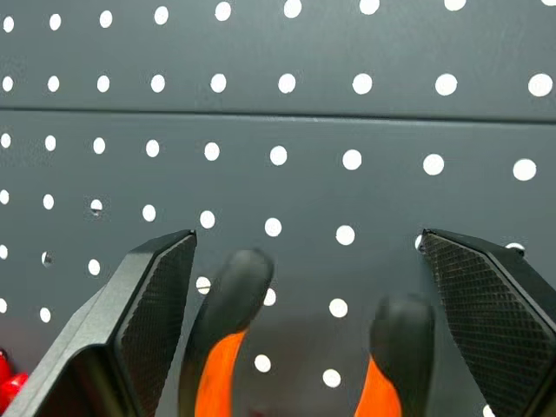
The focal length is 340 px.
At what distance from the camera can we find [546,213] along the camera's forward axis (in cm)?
10.2

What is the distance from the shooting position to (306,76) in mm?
120

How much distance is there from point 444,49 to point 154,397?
0.126 m

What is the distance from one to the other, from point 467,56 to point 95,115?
144mm

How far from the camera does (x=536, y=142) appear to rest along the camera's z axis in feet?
0.337

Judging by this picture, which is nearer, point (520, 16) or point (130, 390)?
point (130, 390)

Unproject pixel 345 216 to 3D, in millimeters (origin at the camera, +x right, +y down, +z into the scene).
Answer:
(24, 3, 117)

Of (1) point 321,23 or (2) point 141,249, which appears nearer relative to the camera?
(2) point 141,249

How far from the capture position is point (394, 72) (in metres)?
0.113

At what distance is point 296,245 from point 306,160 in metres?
0.030

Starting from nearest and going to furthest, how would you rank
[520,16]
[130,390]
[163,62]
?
[130,390] < [520,16] < [163,62]

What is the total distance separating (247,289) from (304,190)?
4.7 cm

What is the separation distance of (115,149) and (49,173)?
0.037 m

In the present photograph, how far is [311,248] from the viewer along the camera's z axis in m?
0.120

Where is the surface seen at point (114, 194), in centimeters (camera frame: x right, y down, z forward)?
(-6.7, -0.6, 14.2)

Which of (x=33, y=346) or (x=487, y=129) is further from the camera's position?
(x=33, y=346)

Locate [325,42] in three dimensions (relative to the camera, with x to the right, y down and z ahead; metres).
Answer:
(0.018, -0.058, 0.118)

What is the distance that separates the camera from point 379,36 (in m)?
0.114

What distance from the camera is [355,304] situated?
0.116 meters

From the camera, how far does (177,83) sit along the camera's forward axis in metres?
0.134

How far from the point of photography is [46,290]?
0.151m

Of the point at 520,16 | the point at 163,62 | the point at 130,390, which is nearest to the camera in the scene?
the point at 130,390

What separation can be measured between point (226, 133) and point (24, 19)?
119 mm
